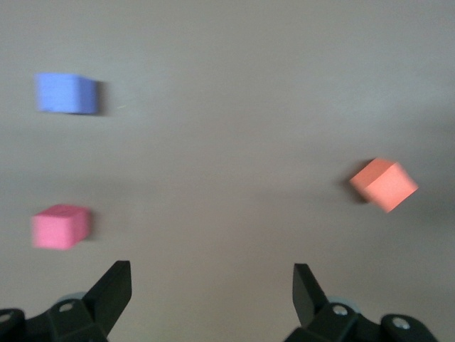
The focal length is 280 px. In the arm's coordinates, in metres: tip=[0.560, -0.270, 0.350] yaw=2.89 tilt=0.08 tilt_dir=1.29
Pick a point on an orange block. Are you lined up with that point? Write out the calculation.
Orange block: pixel (384, 184)
Going straight down, the gripper lands at: (224, 176)
Error right in the picture ≈ 0.268 m
Error up in the picture ≈ -0.009 m
Picture right, in the arm's axes = (cos(yaw), sin(yaw)) = (cos(2.89), sin(2.89)) = (-0.969, 0.249)
Picture up, in the arm's axes = (-sin(yaw), cos(yaw)) = (-0.249, -0.969)
Move = error right × picture right + error up × picture up = 0.268 × (-0.969, 0.249) + (-0.009) × (-0.249, -0.969) = (-0.257, 0.075) m
Target = tip + move = (0.560, -0.270) + (-0.257, 0.075) = (0.303, -0.195) m
Distance to move = √((-0.257)² + 0.075²) = 0.268 m
Lined up (within 0.02 m)? 0.268 ≥ 0.02, so no
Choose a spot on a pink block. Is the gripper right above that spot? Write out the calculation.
Pink block: pixel (60, 227)
Going straight down, the gripper lands at: (224, 176)
Error right in the picture ≈ -0.284 m
Error up in the picture ≈ -0.074 m
Picture right, in the arm's axes = (cos(yaw), sin(yaw)) = (cos(2.89), sin(2.89)) = (-0.969, 0.249)
Picture up, in the arm's axes = (-sin(yaw), cos(yaw)) = (-0.249, -0.969)
Move = error right × picture right + error up × picture up = -0.284 × (-0.969, 0.249) + (-0.074) × (-0.249, -0.969) = (0.294, 0.001) m
Target = tip + move = (0.560, -0.270) + (0.294, 0.001) = (0.854, -0.269) m
Distance to move = √(0.294² + 0.001²) = 0.294 m
Lined up (within 0.02 m)? 0.294 ≥ 0.02, so no
